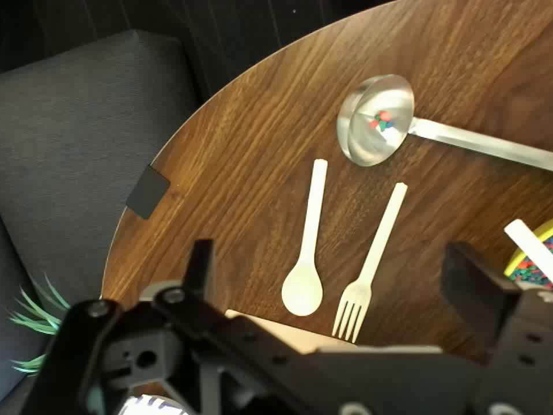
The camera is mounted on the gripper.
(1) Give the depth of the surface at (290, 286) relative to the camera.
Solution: Around 390mm.
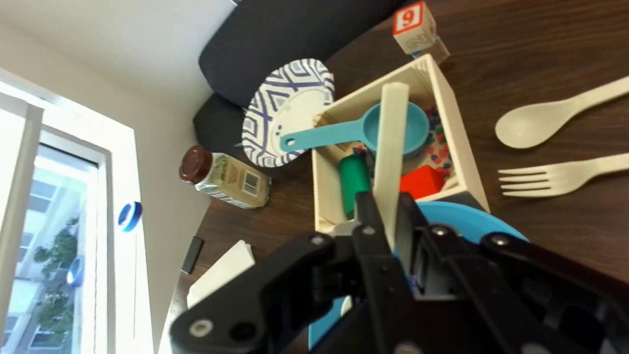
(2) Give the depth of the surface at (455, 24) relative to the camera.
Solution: Around 378mm.
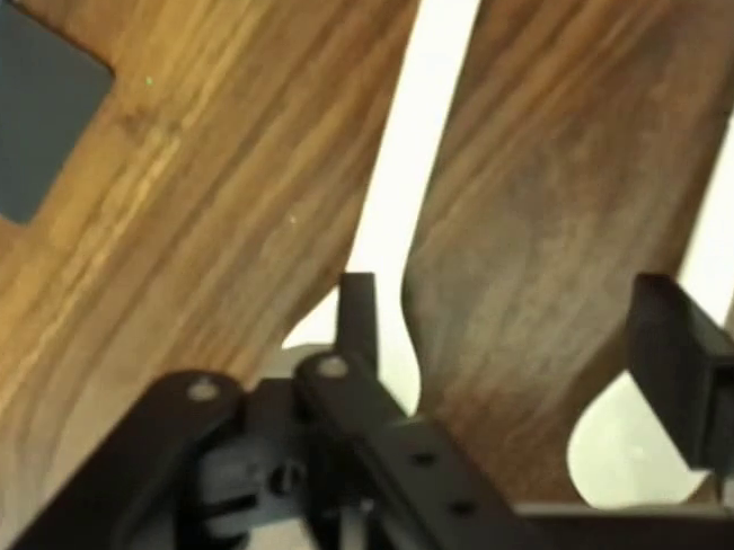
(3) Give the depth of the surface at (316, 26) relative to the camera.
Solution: Around 167mm.
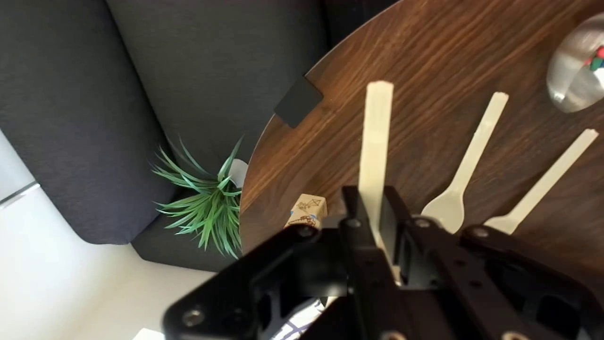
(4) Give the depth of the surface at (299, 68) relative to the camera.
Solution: Around 957mm.
